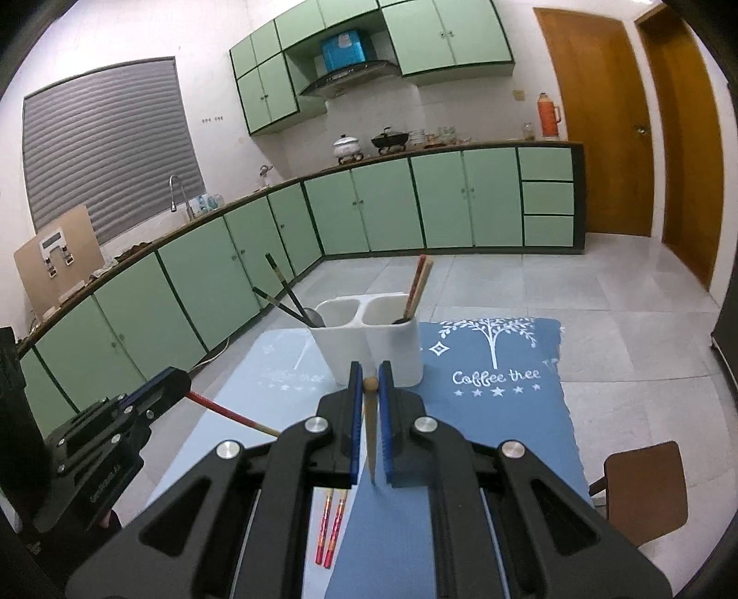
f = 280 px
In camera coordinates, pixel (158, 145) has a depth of 1.42 m.
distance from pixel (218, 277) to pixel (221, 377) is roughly 0.59 m
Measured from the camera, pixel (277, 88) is 1.82 m away.
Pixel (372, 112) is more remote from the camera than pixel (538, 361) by 1.73 m.
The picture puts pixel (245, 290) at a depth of 1.70 m.
